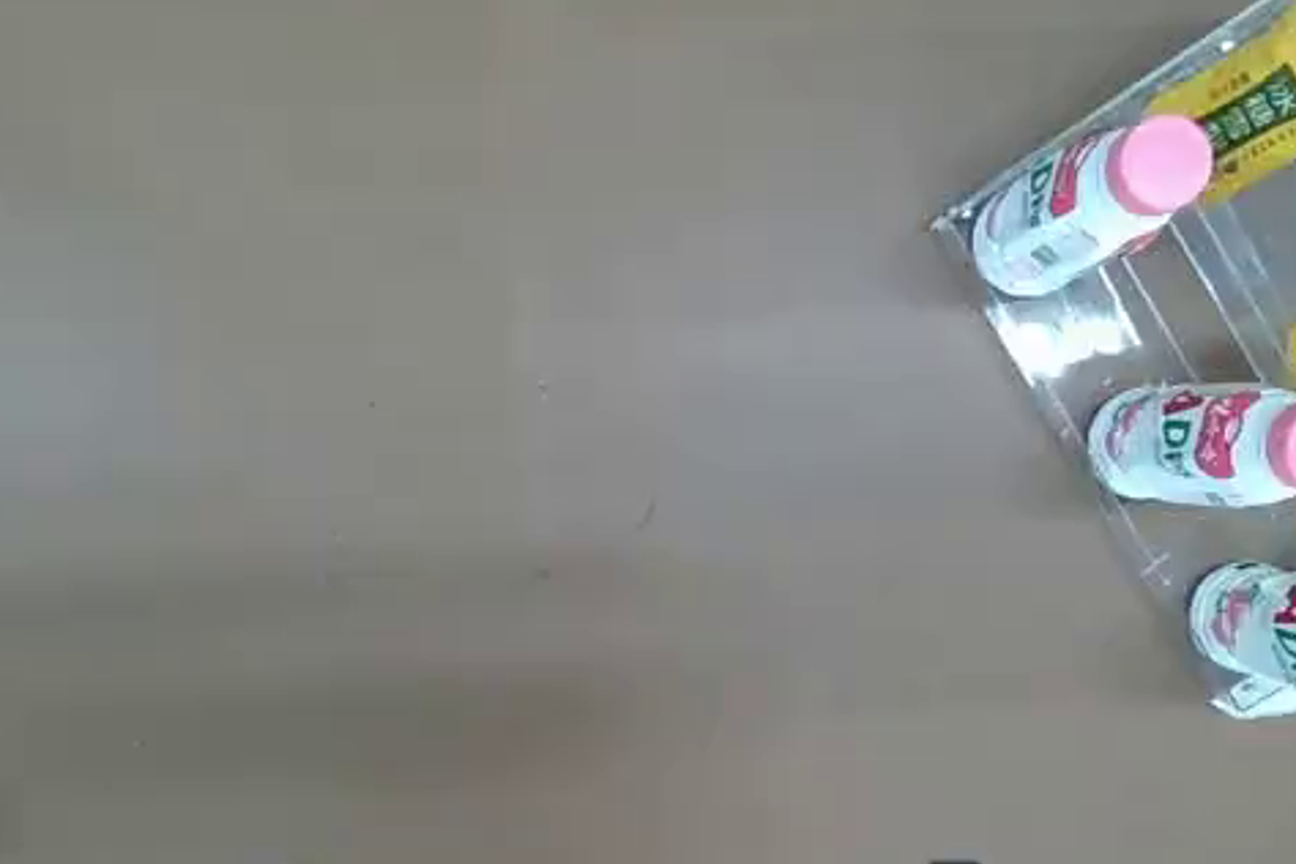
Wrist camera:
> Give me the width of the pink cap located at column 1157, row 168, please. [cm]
4.2
